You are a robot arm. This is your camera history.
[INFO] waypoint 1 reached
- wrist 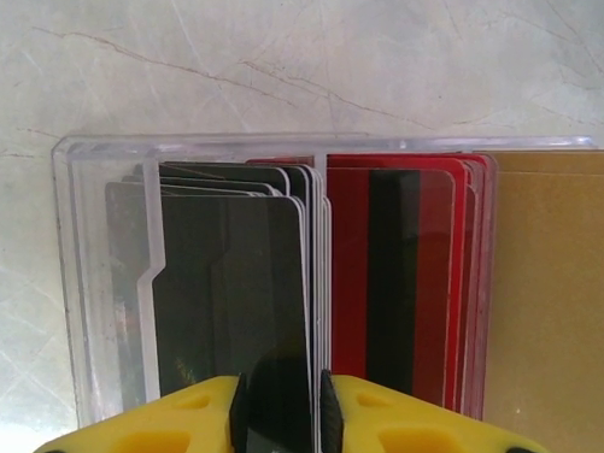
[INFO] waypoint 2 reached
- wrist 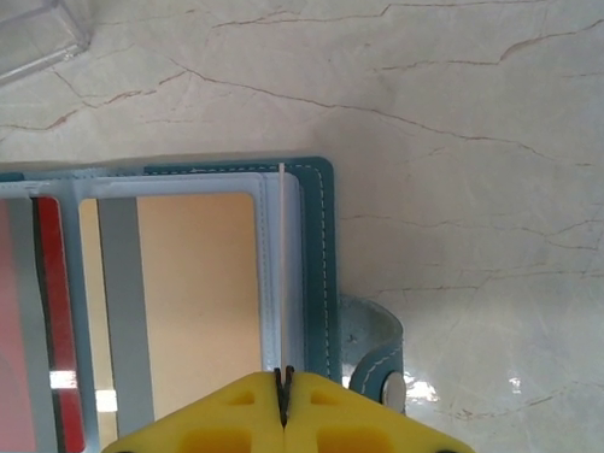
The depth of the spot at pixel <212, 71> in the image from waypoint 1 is 5 inches.
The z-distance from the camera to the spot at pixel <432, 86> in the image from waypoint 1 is 7 inches.
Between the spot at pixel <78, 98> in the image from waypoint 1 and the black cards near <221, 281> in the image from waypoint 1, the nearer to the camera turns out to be the black cards near <221, 281> in the image from waypoint 1.
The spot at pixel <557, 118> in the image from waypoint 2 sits 5 inches from the camera.
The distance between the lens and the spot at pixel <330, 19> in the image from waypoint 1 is 6 inches.
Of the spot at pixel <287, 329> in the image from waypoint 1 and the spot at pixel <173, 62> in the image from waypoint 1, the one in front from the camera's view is the spot at pixel <287, 329> in the image from waypoint 1.
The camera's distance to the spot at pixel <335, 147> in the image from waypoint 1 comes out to 6 inches.
